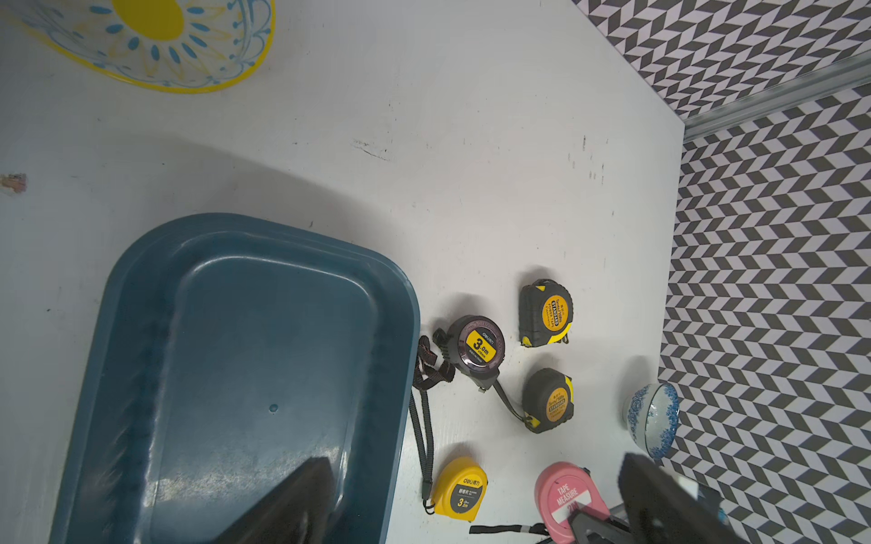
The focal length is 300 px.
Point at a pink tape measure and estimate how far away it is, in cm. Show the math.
Pixel: (567, 492)
Edges: (541, 515), (594, 485)
Span in the image = √((594 - 541)² + (515 - 485)²) = 61 px
Real span ≈ 6.1 cm
Depth = focal length × real span / span in the image = 300 × 6.1 / 61 = 30.0 cm
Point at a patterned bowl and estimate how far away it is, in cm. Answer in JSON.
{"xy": [173, 46], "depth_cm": 19.7}
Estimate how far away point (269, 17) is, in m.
0.228
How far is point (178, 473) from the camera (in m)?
0.216
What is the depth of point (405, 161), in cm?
31.1
